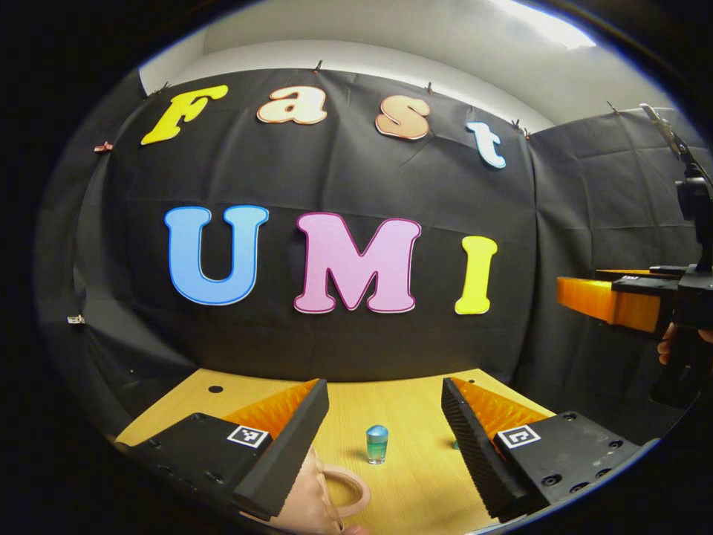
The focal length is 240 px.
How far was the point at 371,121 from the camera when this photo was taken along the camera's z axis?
2.304 ft

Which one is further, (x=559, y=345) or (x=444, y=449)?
(x=559, y=345)

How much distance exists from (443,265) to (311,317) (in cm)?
45.9

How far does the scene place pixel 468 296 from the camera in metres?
0.77

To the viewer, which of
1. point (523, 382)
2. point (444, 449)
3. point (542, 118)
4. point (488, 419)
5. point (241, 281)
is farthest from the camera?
point (542, 118)

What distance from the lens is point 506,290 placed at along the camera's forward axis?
2.632 ft

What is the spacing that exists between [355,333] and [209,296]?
47.8 centimetres

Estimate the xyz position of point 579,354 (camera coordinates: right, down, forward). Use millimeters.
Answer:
(847, 387, 562)

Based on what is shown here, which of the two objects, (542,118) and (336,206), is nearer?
(336,206)

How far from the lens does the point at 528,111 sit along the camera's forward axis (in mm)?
1006

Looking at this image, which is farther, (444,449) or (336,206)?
(336,206)

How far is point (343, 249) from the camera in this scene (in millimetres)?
688

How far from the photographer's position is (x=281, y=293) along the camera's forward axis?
675 mm

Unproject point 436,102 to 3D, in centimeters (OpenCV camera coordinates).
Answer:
(30.2, -81.4, 75.3)

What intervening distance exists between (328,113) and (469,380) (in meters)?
1.21

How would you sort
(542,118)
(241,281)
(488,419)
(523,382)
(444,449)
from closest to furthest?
1. (488,419)
2. (444,449)
3. (241,281)
4. (523,382)
5. (542,118)

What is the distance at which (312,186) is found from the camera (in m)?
0.67

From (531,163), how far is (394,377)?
4.174ft

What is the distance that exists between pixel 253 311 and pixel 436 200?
706 millimetres

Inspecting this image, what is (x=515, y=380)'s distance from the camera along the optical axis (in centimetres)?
79.4

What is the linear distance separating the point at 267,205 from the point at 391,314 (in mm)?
533

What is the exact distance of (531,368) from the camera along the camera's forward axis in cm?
74.1

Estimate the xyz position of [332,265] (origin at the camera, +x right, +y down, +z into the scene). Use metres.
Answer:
(-0.070, -0.006, 0.687)
